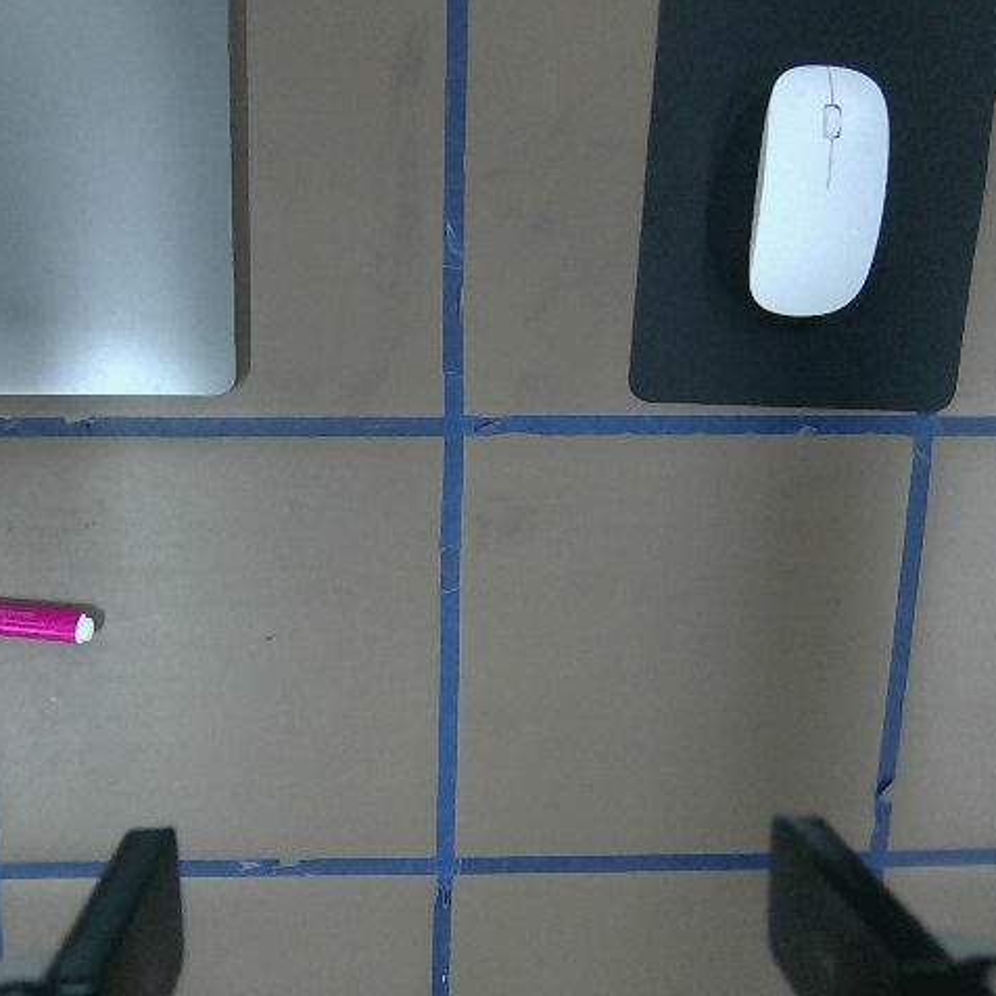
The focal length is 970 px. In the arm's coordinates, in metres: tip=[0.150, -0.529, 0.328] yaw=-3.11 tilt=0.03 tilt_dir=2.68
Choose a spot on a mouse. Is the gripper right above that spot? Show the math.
Mouse: pixel (817, 186)
Going straight down, the gripper lands at: (406, 527)
Error right in the image ≈ 0.192 m
Error up in the image ≈ 0.158 m
Image right, in the arm's axes = (cos(yaw), sin(yaw)) = (cos(-3.11), sin(-3.11)) = (-1.000, -0.032)
Image up, in the arm's axes = (-sin(yaw), cos(yaw)) = (0.032, -1.000)
Move = error right · image right + error up · image up = 0.192 · (-1.000, -0.032) + 0.158 · (0.032, -1.000) = (-0.187, -0.164) m
New position = tip + move = (0.150, -0.529) + (-0.187, -0.164) = (-0.037, -0.693) m
Distance to move = √((-0.187)² + (-0.164)²) = 0.249 m
Lined up (within 0.02 m)? 0.249 ≥ 0.02, so no
